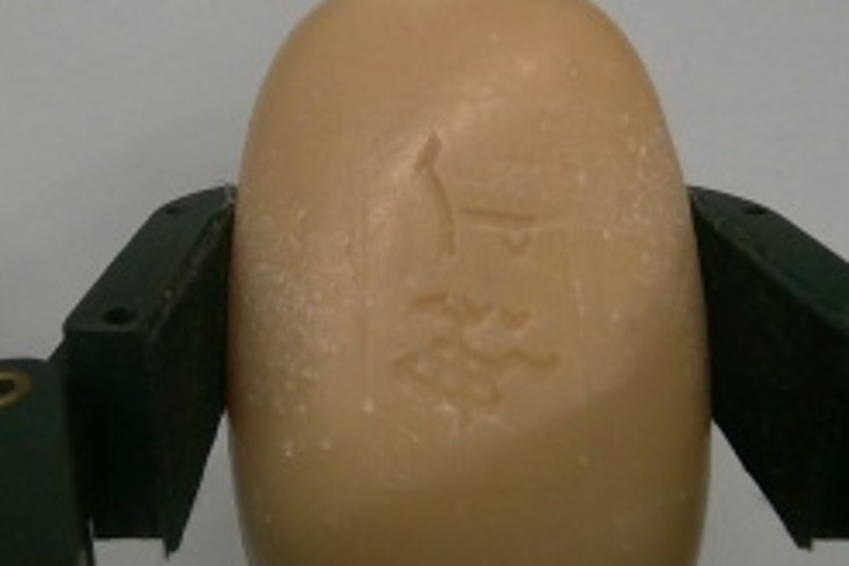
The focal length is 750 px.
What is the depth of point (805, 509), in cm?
7.0
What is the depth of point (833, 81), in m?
0.223
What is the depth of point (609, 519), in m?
0.070
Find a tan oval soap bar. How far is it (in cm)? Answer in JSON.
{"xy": [471, 415], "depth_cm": 7.0}
